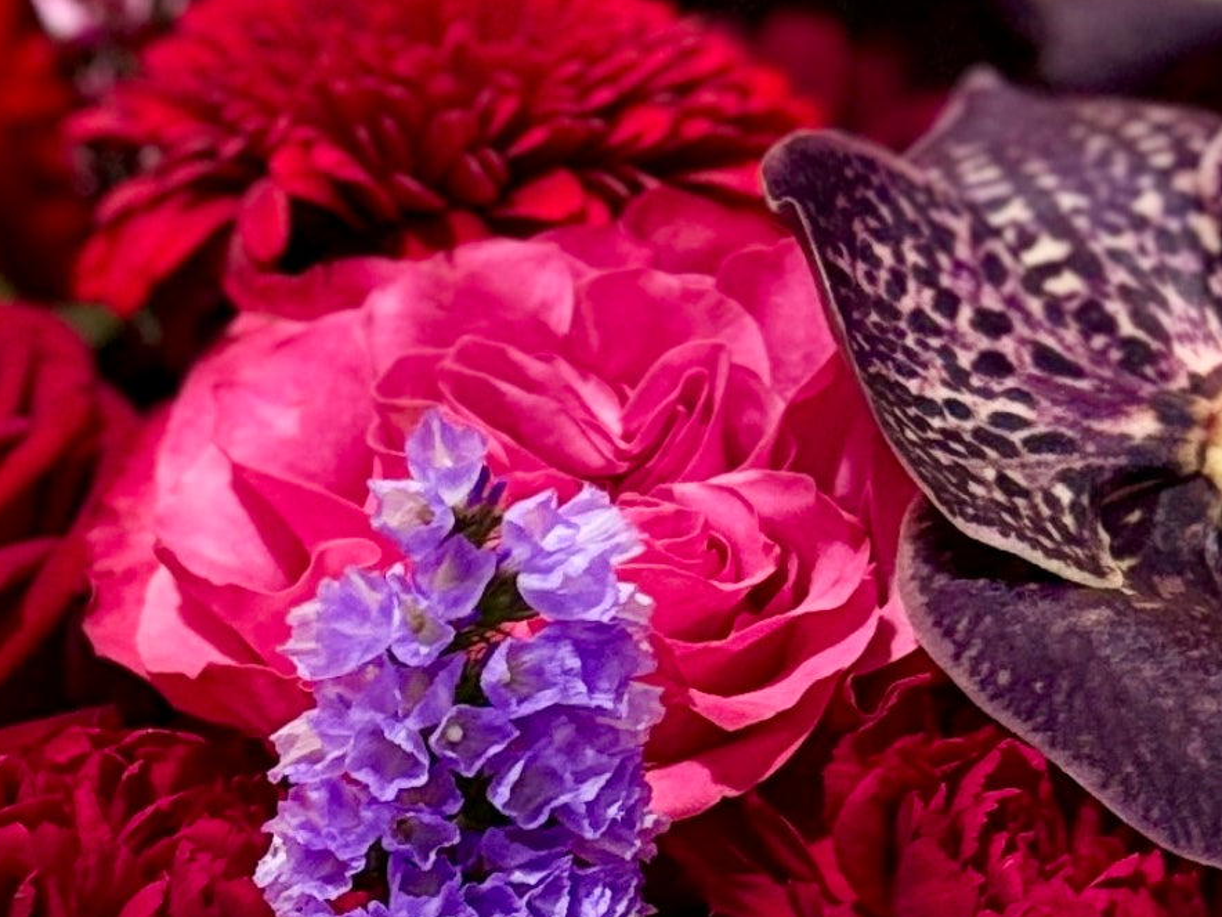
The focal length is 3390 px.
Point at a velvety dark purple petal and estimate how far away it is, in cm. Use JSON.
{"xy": [1197, 724], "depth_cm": 28.7}
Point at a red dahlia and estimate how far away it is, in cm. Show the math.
Location: (416, 112)
Endpoints: (90, 139), (781, 79)
Span in pixels = √((781 - 90)² + (139 - 79)²) = 694 px
Physical span ≈ 6.9 cm
Depth = focal length · physical span / span in pixels = 3390 · 6.9 / 694 = 33.7 cm
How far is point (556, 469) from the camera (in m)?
0.304
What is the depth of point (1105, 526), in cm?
31.3
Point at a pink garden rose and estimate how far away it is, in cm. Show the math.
Location: (560, 408)
Endpoints: (115, 488), (899, 469)
Span in pixels = √((899 - 115)² + (488 - 469)²) = 784 px
Physical span ≈ 7.1 cm
Depth = focal length · physical span / span in pixels = 3390 · 7.1 / 784 = 30.7 cm
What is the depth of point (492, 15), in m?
0.345
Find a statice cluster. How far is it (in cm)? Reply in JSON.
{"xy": [461, 858], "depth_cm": 27.5}
